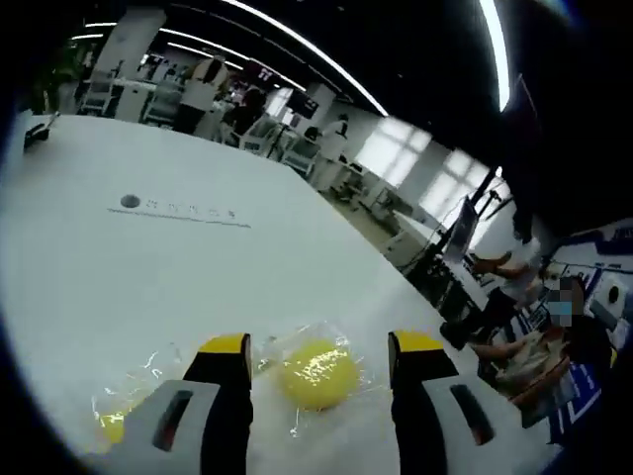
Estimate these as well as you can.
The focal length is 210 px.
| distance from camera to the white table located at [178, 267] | 8.9in |
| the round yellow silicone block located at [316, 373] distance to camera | 6.9in |
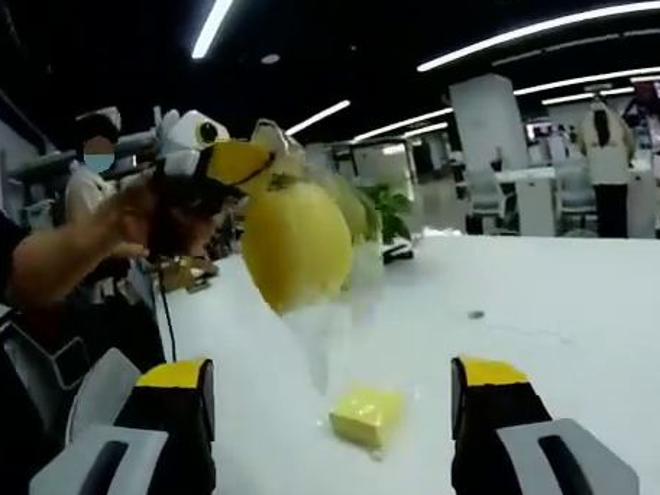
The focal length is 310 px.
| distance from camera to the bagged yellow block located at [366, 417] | 13.9in |
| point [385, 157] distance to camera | 218.2in |
